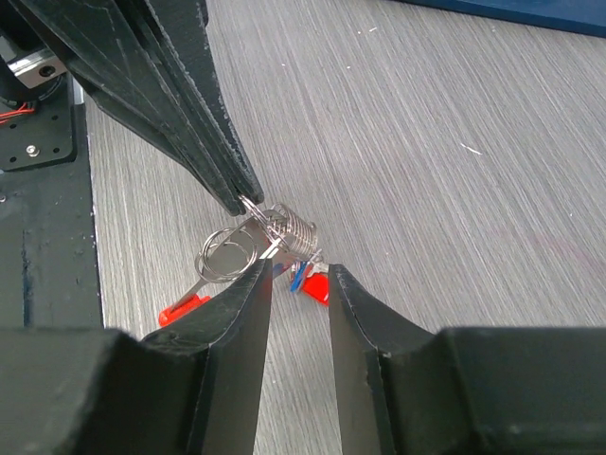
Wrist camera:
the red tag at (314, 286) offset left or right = right: 1.1 centimeters
